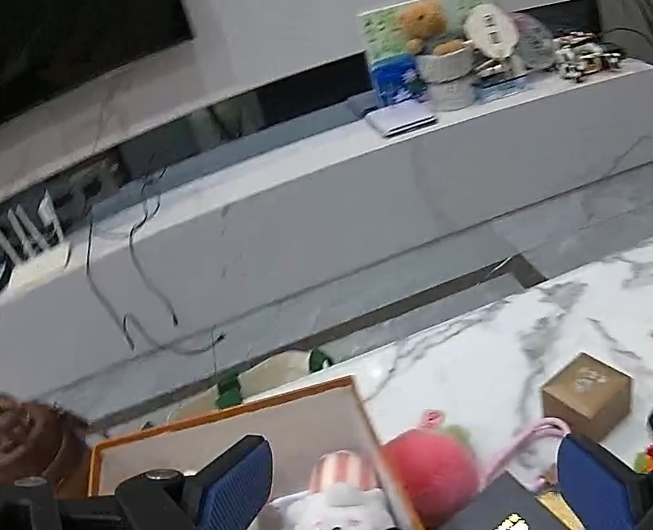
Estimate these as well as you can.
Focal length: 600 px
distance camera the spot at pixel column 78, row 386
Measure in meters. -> About 1.540 meters.
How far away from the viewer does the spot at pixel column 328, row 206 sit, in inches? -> It's 58.4 inches away.
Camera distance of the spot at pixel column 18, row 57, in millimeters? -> I'd estimate 1290 millimeters.
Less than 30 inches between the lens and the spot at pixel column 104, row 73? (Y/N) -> N
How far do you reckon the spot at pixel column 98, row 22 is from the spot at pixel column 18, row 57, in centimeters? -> It's about 22.1 centimeters.
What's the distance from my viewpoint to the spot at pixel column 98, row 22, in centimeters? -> Its depth is about 130.3 centimeters.
